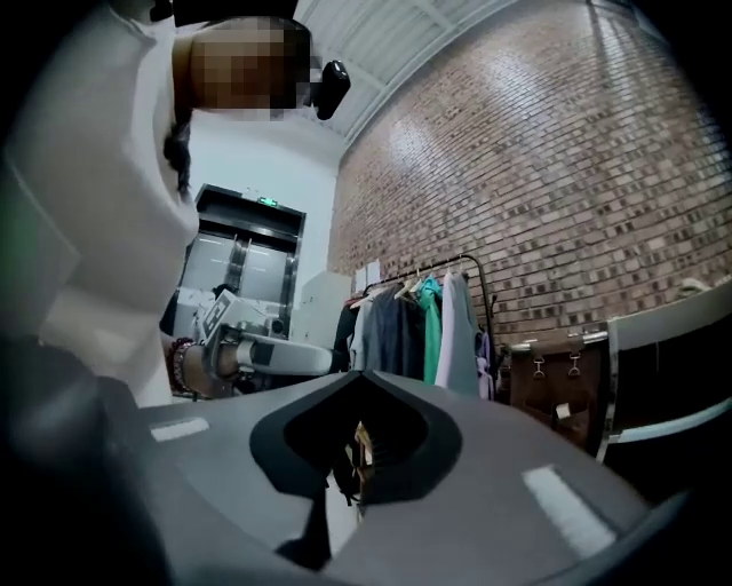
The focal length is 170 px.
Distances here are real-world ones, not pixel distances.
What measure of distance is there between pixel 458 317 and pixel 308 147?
146.96 inches

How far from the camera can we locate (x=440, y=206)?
119.8 cm

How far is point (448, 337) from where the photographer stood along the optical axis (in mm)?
644

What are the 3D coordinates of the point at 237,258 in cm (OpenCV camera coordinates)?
(-176.1, -47.0, 202.7)

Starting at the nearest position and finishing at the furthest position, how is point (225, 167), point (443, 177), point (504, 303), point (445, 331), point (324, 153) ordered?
1. point (445, 331)
2. point (504, 303)
3. point (443, 177)
4. point (225, 167)
5. point (324, 153)

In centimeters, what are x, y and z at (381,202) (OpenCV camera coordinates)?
(16.9, -99.7, 177.5)

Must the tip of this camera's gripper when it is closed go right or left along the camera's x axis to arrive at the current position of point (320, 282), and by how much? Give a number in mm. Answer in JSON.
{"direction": "left", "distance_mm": 504}

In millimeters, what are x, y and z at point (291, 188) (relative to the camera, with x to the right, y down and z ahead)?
(-1189, -1652, 2377)

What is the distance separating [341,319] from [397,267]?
0.674 m

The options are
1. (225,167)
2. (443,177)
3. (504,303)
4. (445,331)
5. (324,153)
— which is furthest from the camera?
(324,153)

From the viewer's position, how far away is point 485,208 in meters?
0.926

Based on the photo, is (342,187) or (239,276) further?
(342,187)

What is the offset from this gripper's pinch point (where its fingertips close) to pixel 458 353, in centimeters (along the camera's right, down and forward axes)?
(36.0, 18.0, 49.4)

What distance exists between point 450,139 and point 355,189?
4.813ft

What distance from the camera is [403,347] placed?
104.7 cm

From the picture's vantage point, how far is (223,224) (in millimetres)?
1895

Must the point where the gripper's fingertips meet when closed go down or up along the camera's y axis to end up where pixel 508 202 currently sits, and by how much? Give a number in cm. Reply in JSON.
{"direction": "up", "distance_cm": 60.1}

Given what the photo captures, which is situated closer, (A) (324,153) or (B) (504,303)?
(B) (504,303)

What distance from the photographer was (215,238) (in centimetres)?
187.2

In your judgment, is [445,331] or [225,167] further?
[225,167]

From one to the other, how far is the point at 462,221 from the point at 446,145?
0.784m

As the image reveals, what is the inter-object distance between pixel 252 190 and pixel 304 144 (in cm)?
147.3

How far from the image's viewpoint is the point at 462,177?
41.32 inches

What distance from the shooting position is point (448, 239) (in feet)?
3.734

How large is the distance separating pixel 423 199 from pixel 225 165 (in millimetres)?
2893

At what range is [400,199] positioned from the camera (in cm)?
154.5

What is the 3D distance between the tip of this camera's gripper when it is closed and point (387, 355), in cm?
96.3
